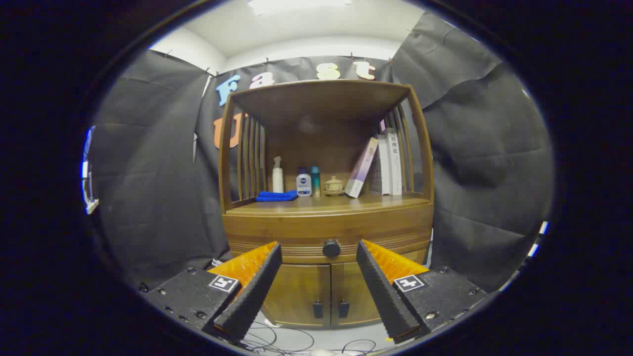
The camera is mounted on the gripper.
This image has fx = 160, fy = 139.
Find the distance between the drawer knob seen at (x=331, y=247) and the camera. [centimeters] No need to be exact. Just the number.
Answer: 30
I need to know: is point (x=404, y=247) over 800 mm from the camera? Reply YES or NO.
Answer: NO
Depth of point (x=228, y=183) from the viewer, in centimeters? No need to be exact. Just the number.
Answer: 37
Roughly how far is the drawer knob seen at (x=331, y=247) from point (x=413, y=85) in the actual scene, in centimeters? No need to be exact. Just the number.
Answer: 129
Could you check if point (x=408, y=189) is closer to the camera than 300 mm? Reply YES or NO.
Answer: NO
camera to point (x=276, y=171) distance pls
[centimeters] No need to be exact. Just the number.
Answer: 65
